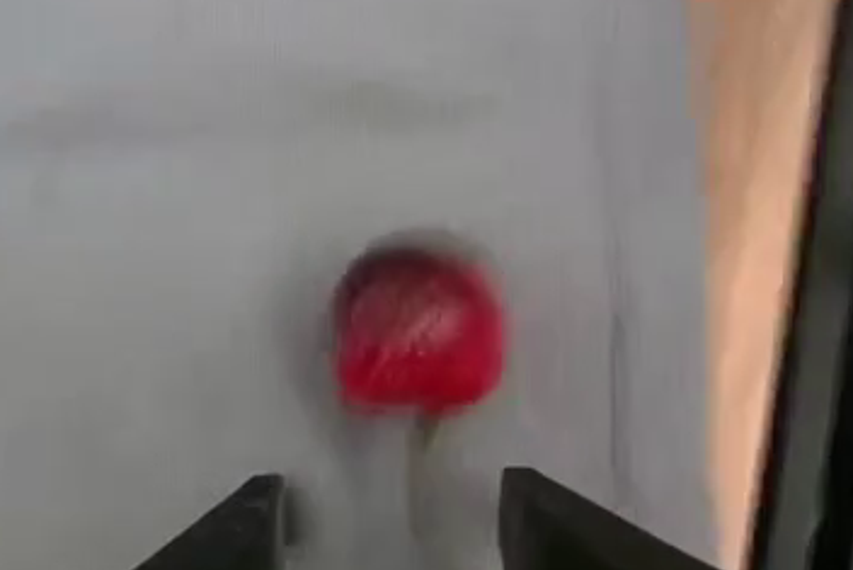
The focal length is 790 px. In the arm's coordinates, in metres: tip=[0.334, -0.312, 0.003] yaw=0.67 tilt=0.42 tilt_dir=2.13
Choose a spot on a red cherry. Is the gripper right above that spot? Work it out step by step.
Red cherry: pixel (418, 309)
Going straight down, the gripper lands at: (381, 500)
Gap right in the picture ≈ 0.003 m
Gap up in the picture ≈ 0.027 m
Picture right, in the arm's axes = (cos(yaw), sin(yaw)) = (cos(0.67), sin(0.67)) = (0.784, 0.621)
Picture up, in the arm's axes = (-sin(yaw), cos(yaw)) = (-0.621, 0.784)
Move = gap right · picture right + gap up · picture up = 0.003 · (0.784, 0.621) + 0.027 · (-0.621, 0.784) = (-0.014, 0.023) m
New position = tip + move = (0.334, -0.312) + (-0.014, 0.023) = (0.320, -0.289) m
Distance to move = √((-0.014)² + 0.023²) = 0.027 m
Lined up (within 0.02 m)? 0.027 ≥ 0.02, so no
